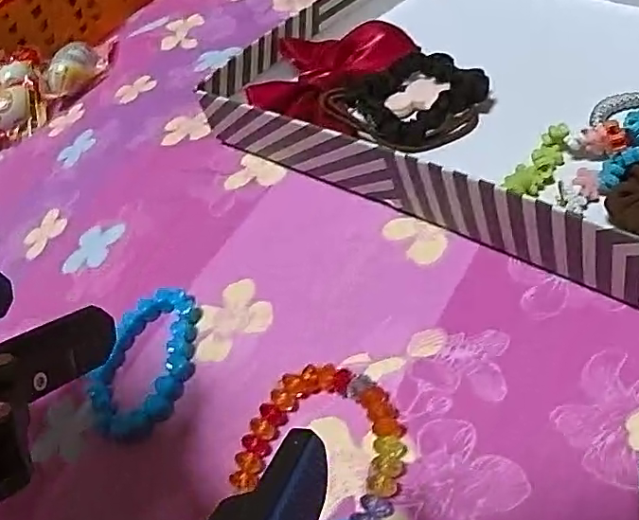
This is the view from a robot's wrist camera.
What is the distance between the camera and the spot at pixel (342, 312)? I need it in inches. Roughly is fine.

~9 inches.

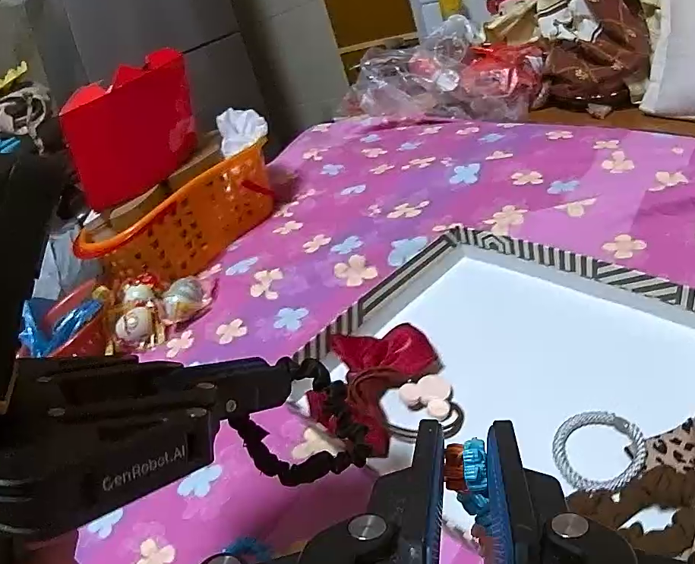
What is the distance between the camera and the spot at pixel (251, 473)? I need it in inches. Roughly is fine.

~13 inches.

